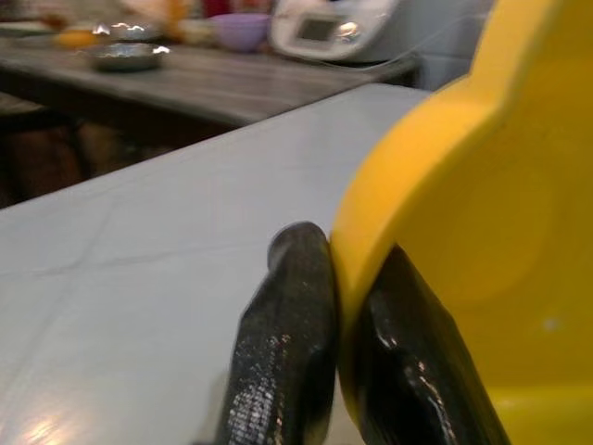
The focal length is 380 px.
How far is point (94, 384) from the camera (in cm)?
13.7
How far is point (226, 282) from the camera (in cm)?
18.7
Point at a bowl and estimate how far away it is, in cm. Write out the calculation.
Pixel: (242, 32)
Endpoints: (216, 32), (266, 32)
Size in pixels = 266 - 216 = 50 px
True size ≈ 11.9 cm
Depth = focal length × true size / size in pixels = 380 × 11.9 / 50 = 90.4 cm
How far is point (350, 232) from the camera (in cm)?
7.1
